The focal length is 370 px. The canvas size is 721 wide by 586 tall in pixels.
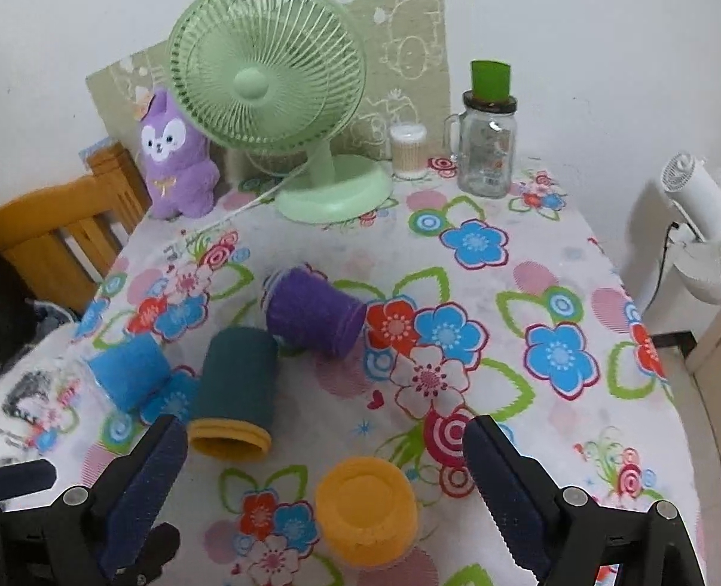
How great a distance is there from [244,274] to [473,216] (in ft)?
0.991

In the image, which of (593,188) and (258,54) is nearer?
(258,54)

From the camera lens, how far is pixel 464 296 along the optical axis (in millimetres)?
372

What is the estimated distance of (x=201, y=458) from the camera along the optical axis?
275mm

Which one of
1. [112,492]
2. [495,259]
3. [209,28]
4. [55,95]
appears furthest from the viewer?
[55,95]

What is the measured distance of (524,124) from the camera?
0.544 meters

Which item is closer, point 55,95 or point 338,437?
point 338,437

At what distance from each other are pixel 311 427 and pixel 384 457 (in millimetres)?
66

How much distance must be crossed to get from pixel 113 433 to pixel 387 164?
1.783 feet

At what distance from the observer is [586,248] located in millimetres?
404

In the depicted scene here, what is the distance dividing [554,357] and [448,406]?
116 millimetres

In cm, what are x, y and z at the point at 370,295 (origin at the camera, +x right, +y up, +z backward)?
(1.0, -0.2, -38.7)

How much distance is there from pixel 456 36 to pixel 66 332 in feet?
2.971

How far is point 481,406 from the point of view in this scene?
0.938ft

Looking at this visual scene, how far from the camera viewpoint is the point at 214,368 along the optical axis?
278mm

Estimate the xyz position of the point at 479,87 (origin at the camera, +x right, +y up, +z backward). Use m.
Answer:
(0.154, 0.258, -0.394)

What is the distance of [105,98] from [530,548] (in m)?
0.752

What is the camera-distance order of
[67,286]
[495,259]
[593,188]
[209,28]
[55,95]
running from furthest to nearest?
1. [67,286]
2. [593,188]
3. [55,95]
4. [495,259]
5. [209,28]

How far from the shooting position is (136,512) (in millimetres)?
67

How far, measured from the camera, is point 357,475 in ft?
0.600

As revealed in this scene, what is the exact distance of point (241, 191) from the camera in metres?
0.582

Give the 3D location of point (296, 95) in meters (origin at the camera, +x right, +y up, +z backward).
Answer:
(-0.058, 0.196, -0.323)

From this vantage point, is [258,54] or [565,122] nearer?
[258,54]
